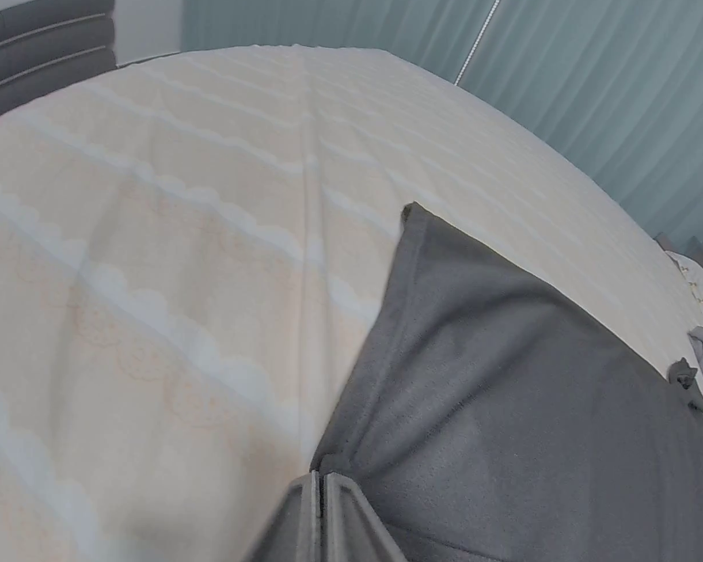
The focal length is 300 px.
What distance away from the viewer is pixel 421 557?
8.2 centimetres

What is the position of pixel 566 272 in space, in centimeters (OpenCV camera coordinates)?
(22.7, -1.5, 28.4)

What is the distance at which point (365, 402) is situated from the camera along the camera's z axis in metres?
0.116

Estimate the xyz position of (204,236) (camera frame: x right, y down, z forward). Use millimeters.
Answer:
(-77, -25, 148)

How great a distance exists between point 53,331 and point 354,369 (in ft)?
0.438

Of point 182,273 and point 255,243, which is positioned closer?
point 182,273

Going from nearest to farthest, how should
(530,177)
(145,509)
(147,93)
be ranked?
(145,509), (147,93), (530,177)

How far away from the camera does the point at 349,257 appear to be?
0.176 m

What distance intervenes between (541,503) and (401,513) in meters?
0.079

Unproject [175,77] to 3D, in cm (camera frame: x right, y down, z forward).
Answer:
(-20.0, -25.4, 29.1)

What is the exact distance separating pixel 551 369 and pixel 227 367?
0.190 meters

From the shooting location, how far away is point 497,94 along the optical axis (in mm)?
1190

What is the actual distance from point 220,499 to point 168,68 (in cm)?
46.5

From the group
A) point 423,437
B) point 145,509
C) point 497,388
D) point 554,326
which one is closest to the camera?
point 145,509

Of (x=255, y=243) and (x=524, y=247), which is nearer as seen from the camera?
(x=255, y=243)

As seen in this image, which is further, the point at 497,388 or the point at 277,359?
the point at 497,388

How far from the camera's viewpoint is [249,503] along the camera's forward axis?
80 mm

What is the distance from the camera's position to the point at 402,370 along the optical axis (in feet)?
0.427

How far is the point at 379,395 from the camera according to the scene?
119 millimetres

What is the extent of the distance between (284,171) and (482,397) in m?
0.195

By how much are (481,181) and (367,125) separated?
0.148 m

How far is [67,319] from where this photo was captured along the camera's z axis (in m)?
0.093

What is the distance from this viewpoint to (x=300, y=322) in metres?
0.134
